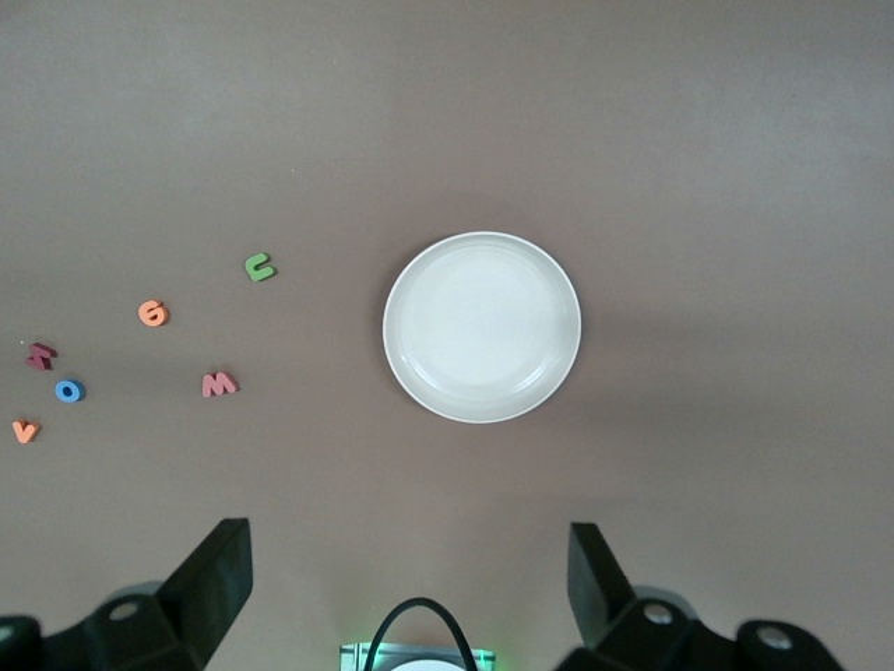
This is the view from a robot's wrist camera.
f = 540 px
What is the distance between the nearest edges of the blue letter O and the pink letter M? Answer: approximately 12.4 centimetres
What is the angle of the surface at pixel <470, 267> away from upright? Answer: approximately 85 deg
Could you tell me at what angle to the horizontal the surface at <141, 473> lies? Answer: approximately 0 deg
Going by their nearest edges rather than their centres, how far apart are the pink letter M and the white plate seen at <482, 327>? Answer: approximately 16.6 centimetres
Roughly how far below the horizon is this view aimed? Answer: approximately 74 deg
